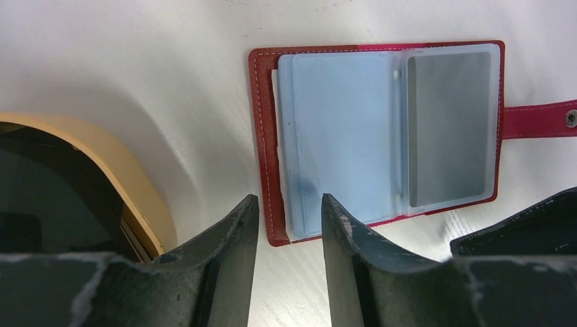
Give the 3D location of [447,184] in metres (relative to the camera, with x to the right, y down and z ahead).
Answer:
(0.093, 0.012, 0.176)

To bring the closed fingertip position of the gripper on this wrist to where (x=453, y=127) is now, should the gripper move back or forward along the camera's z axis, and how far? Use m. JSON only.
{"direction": "forward", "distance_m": 0.020}

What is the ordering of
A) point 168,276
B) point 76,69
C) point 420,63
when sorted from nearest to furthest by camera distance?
1. point 168,276
2. point 76,69
3. point 420,63

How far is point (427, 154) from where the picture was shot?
16.9cm

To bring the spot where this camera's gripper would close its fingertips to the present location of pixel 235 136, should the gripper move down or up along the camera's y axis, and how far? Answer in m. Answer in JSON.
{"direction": "up", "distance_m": 0.033}

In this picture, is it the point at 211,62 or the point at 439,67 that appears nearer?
the point at 211,62

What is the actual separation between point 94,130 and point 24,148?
24mm

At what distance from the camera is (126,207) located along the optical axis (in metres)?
0.123

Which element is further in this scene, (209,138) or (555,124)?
(555,124)

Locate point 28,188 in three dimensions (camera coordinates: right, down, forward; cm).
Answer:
(-9.1, 0.8, 10.0)

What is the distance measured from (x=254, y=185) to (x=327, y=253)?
0.056 metres

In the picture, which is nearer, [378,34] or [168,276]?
[168,276]

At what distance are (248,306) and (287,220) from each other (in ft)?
0.188

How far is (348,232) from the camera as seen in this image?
0.093 metres

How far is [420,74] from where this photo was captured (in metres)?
0.157

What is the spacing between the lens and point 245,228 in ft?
0.333

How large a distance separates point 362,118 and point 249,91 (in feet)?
0.198

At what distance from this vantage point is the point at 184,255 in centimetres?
7.6

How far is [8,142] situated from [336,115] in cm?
13.1

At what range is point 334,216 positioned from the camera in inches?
4.30

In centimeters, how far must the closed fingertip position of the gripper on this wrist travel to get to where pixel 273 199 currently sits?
1.2

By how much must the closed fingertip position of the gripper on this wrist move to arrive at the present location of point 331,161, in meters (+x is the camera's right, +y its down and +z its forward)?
(0.022, -0.020, 0.006)

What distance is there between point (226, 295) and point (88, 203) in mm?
75

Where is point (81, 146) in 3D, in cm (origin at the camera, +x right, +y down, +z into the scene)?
(-6.9, -0.6, 9.5)

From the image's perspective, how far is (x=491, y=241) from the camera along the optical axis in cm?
16.3

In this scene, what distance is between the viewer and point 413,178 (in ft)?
0.559

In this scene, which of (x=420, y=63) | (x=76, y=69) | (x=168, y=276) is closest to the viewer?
(x=168, y=276)
